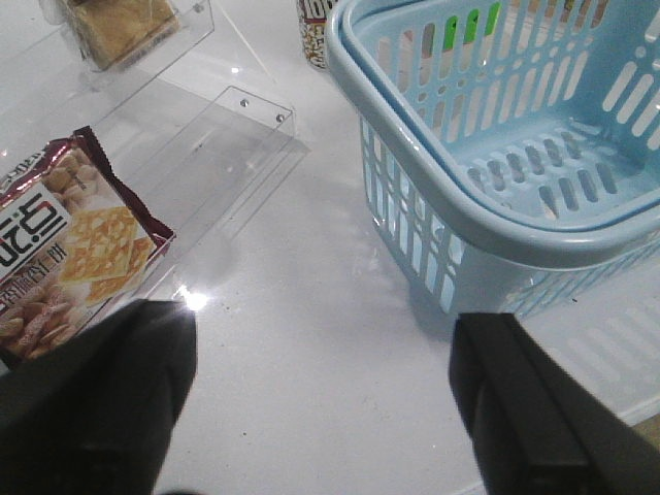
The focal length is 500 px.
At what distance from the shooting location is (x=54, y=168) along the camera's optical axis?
33.2cm

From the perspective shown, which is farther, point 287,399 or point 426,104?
point 426,104

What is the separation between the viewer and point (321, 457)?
1.122 ft

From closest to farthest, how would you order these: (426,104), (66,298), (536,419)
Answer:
(536,419), (66,298), (426,104)

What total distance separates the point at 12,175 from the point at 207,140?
0.21 meters

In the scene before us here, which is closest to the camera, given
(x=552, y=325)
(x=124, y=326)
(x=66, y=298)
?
(x=124, y=326)

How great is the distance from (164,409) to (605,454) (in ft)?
0.23

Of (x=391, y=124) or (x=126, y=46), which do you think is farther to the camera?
(x=126, y=46)

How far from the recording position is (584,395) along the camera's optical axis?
0.08 metres

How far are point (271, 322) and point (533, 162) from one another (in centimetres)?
28.7

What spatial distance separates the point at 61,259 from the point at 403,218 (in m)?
0.24

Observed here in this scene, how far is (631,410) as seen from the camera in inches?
13.95

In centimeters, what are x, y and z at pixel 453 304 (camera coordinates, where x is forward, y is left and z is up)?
(34.9, -8.4, -5.5)

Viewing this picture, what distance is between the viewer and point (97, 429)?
0.243 ft

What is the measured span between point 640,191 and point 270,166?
0.34 meters

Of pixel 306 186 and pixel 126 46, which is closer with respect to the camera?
pixel 126 46

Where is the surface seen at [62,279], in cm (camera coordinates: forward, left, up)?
(34.9, 18.4, -3.8)

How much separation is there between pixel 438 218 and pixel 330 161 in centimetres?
26.4

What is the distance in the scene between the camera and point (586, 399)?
0.08 metres

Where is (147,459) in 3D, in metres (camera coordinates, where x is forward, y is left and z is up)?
(0.082, 0.030, -0.038)

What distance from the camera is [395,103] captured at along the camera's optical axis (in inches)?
10.63

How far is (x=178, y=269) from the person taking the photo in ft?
1.41

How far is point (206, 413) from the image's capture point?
1.182ft
